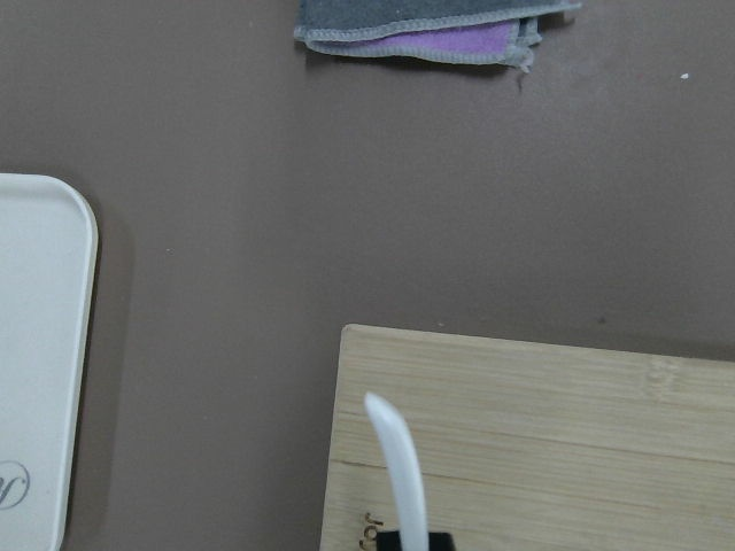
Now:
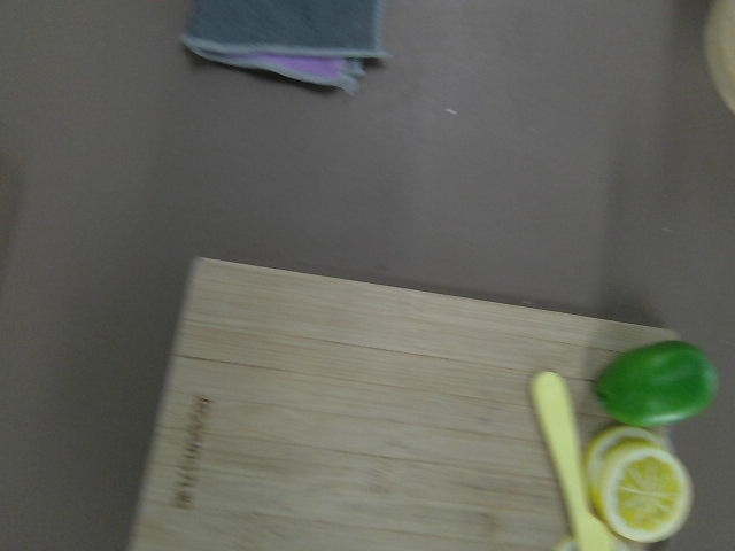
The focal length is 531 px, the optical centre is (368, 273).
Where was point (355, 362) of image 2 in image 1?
[581, 464]
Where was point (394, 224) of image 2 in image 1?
[611, 251]
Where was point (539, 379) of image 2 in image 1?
out of view
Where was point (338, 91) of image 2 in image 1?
[506, 70]
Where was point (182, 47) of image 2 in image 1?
[292, 44]
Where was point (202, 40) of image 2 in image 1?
[318, 31]
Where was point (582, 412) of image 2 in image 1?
out of view
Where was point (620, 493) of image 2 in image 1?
out of view
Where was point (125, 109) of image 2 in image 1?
[231, 139]
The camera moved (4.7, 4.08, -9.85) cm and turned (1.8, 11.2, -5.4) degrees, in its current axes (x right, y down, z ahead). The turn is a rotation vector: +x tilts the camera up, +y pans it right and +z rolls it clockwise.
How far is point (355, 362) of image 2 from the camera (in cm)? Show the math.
In image 1: (581, 464)
Lens distortion: small
With the camera's turn undone = (581, 464) rotated by (-1.8, -11.2, 5.4) degrees = (451, 486)
Shift in y = 486 − 362 = 124 px
Pixels from centre = 486 − 273 = 213 px
Depth = (focal length × move down − pixels from centre × move ahead) ÷ shift = (531 × 4.08 − 213 × (-9.85)) ÷ 124 = (2166.48 − (-2098.05)) ÷ 124 = 4264.53 ÷ 124 = 34.4 cm
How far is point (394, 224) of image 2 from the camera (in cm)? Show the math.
In image 1: (611, 251)
Lens distortion: small
With the camera's turn undone = (611, 251) rotated by (-1.8, -11.2, 5.4) degrees = (495, 285)
Shift in x = 495 − 394 = 101 px
Pixels from centre = 495 − 368 = 127 px
Depth = (focal length × move right − pixels from centre × move ahead) ÷ shift = (531 × 4.7 − 127 × (-9.85)) ÷ 101 = (2495.7 − (-1250.95)) ÷ 101 = 3746.65 ÷ 101 = 37.1 cm
